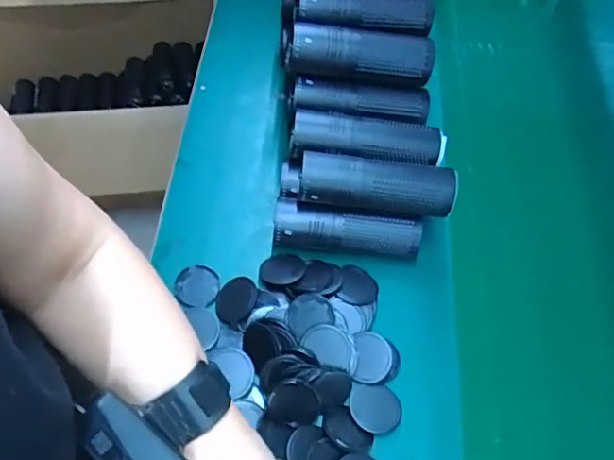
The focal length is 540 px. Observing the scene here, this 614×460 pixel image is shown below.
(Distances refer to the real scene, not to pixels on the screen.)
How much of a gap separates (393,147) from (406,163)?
0.032m

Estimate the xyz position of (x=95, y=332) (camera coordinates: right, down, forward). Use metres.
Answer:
(-0.130, 0.062, 0.320)

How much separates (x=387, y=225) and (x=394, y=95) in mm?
157

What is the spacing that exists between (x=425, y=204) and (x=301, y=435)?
0.271 metres

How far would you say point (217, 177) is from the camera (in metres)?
0.670

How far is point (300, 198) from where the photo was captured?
0.587 m

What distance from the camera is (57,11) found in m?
1.401

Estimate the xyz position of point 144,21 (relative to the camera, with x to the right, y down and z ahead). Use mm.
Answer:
(-435, -550, 1414)

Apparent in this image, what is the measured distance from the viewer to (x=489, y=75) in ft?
2.785

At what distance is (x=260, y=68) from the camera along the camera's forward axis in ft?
2.562

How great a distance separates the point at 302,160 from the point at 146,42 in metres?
1.091

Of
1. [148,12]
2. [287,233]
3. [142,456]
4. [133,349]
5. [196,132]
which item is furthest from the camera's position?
[148,12]

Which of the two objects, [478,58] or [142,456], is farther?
[478,58]

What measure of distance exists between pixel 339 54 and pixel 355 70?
26 mm

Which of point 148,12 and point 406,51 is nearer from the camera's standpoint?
point 406,51

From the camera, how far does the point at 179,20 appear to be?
4.619 ft

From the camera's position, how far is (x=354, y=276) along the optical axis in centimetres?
61.2

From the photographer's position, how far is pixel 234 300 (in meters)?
0.579

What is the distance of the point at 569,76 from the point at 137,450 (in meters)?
0.800

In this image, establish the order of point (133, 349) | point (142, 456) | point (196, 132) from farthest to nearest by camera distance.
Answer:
1. point (196, 132)
2. point (133, 349)
3. point (142, 456)

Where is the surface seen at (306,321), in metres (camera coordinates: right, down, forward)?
(-0.003, 0.093, 0.547)

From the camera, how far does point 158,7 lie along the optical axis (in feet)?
4.514
